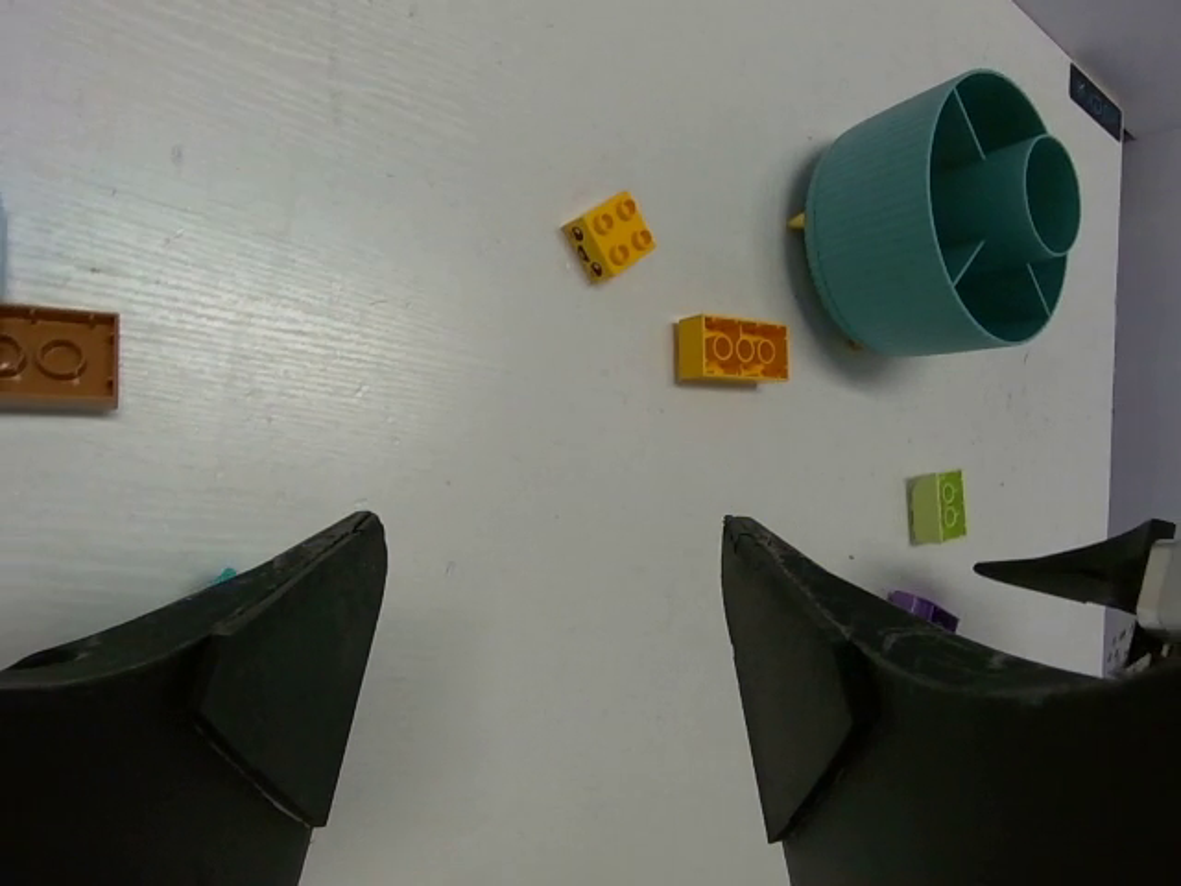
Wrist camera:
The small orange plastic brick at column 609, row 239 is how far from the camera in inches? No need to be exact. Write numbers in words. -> thirteen inches
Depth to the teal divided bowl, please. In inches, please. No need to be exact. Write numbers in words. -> fifteen inches
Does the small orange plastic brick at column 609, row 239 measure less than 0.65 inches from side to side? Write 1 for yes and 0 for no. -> 0
